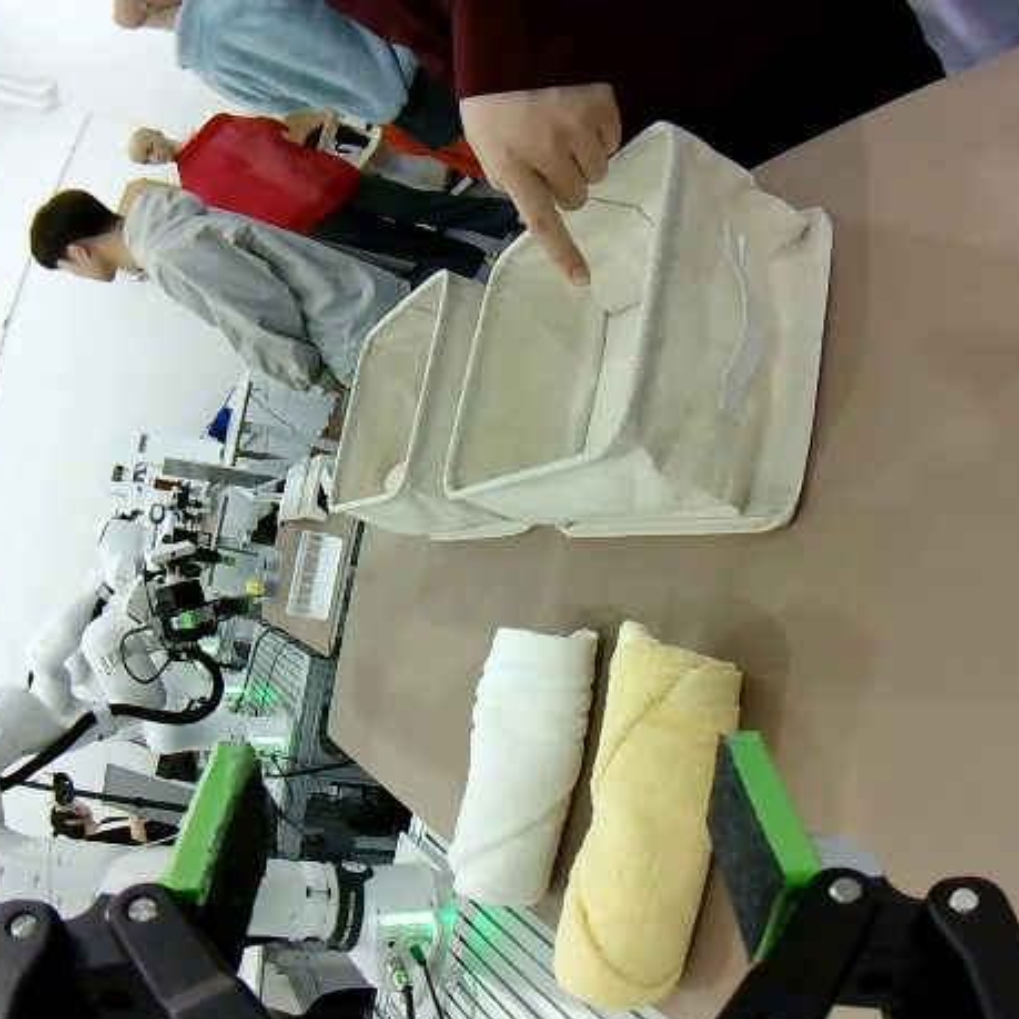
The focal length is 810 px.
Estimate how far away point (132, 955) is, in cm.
8.1
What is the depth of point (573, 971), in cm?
43.1
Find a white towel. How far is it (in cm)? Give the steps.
Position in the image: (525, 755)
Edges: (499, 905), (545, 633)
Span in pixels = √((545 − 499)² + (905 − 633)²) = 276 px
Real span ≈ 20.6 cm
Depth = focal length × real span ÷ span in pixels = 810 × 20.6 ÷ 276 = 60.5 cm
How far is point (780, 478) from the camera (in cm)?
45.4
